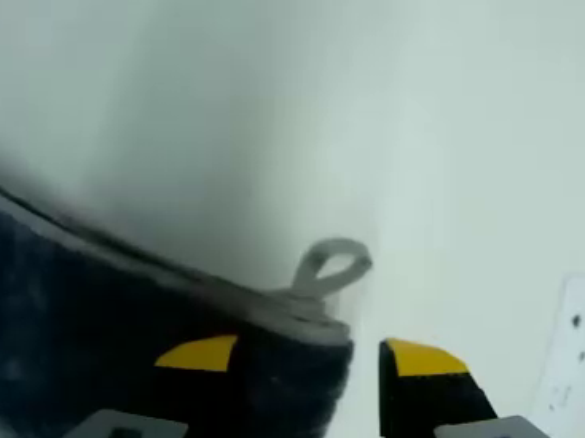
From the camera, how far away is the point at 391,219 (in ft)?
0.53

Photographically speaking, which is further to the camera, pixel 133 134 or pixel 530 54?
pixel 530 54

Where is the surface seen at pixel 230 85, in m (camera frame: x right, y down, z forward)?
(-0.031, -0.066, 0.156)

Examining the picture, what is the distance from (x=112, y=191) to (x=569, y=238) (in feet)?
0.90

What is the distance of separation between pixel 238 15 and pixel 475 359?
234mm

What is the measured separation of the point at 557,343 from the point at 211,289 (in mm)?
221

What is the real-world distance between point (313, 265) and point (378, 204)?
4.3cm

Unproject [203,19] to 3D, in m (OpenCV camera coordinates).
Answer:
(-0.050, -0.107, 0.157)

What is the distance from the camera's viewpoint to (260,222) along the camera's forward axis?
0.15 meters

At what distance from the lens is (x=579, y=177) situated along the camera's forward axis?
173 millimetres

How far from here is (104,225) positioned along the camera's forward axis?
0.485 ft

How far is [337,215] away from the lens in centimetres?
15.8

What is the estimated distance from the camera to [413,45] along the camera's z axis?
166 mm

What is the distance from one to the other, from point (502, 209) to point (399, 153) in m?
0.07

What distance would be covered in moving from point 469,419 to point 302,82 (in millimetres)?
157

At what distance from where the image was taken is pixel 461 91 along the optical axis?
0.548ft

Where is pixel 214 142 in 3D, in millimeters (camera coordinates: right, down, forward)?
(-37, -36, 155)

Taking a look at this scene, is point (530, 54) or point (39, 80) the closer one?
point (39, 80)

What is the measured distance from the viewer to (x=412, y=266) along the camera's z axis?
0.16 m

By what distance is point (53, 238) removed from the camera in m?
0.12
